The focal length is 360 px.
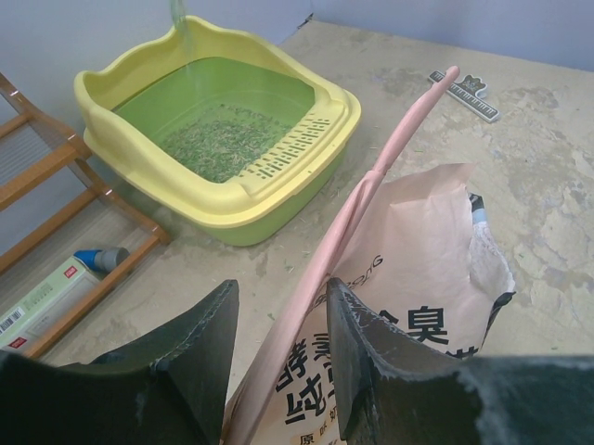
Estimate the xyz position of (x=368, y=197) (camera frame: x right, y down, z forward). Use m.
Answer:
(0.026, -0.011, 0.143)

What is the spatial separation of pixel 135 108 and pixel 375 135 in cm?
38.9

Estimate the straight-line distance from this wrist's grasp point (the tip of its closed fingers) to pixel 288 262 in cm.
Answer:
29.6

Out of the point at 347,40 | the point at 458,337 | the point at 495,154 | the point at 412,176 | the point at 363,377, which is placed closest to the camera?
the point at 363,377

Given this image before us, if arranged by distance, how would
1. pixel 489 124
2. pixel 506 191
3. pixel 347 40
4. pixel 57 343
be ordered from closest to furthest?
1. pixel 57 343
2. pixel 506 191
3. pixel 489 124
4. pixel 347 40

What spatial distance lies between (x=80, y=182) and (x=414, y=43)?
0.66 metres

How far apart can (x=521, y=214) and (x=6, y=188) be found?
0.56 meters

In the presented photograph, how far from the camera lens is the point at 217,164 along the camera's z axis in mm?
553

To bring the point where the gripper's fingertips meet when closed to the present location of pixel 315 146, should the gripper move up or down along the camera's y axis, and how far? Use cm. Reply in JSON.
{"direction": "up", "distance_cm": 11.8}

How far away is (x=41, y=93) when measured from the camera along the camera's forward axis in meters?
0.50

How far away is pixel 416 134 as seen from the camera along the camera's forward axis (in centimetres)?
54.6

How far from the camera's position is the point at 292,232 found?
1.544 feet

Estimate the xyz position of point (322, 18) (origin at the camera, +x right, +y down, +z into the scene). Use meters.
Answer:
(0.049, -0.489, 0.843)

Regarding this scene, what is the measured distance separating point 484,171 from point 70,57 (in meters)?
0.60

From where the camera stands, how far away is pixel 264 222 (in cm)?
42.1

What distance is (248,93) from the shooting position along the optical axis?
631 millimetres

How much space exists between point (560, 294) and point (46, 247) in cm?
65.3

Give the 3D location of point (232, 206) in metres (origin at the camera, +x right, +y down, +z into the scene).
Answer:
(-0.073, -0.020, 0.379)

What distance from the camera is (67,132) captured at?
37.8cm

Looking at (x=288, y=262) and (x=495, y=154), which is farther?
(x=495, y=154)

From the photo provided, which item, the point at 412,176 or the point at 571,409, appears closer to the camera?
the point at 571,409

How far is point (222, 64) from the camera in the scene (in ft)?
2.00

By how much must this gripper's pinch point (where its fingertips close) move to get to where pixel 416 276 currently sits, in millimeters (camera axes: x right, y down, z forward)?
(67, 1, 37)

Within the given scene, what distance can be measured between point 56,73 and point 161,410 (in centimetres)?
59.8

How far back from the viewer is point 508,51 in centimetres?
64.9

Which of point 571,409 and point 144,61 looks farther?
point 144,61

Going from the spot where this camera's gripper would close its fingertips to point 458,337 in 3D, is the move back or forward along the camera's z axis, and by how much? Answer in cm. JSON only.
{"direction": "forward", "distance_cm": 4.4}
